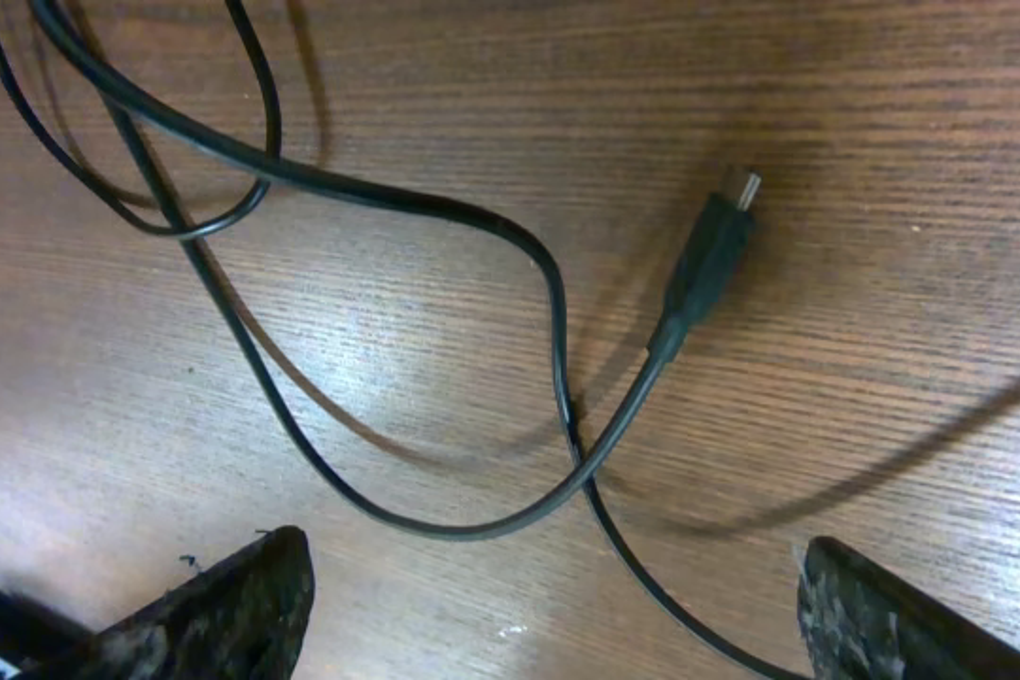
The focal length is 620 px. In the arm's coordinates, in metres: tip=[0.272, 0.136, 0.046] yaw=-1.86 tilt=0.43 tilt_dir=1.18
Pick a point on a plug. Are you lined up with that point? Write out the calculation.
Plug: pixel (714, 246)
Spot straight below the gripper: (663, 404)
Gap right in the image ≈ 0.010 m
Gap up in the image ≈ 0.040 m
Image right, in the arm's axes = (cos(yaw), sin(yaw)) = (cos(-1.86), sin(-1.86)) = (-0.285, -0.958)
Image up, in the arm's axes = (-sin(yaw), cos(yaw)) = (0.958, -0.285)
Move = gap right × image right + gap up × image up = 0.010 × (-0.285, -0.958) + 0.040 × (0.958, -0.285) = (0.035, -0.021) m
Target = tip + move = (0.272, 0.136) + (0.035, -0.021) = (0.307, 0.115) m
Distance to move = √(0.035² + (-0.021)²) = 0.041 m
Lined up (within 0.02 m)? 0.041 ≥ 0.02, so no
